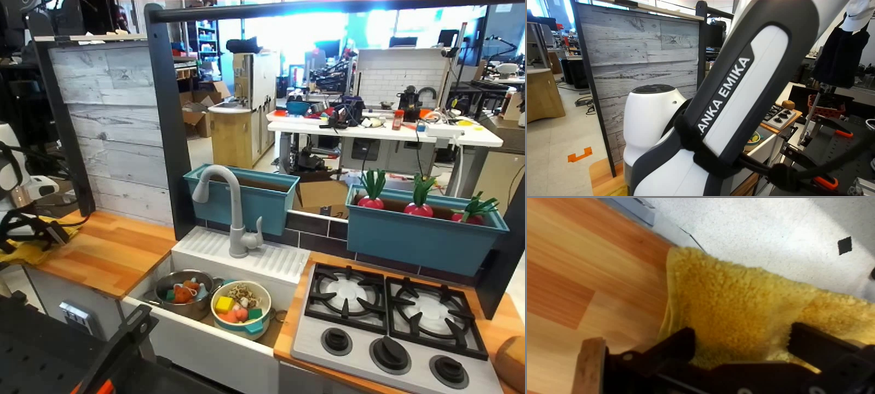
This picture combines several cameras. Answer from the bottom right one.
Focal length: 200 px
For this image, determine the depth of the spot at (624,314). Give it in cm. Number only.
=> 12.1
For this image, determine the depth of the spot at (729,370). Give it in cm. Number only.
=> 8.7
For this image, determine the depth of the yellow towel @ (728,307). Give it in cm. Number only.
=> 12.0
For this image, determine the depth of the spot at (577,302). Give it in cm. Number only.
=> 11.4
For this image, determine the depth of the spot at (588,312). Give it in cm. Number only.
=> 11.8
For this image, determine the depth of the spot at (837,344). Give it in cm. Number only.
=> 10.5
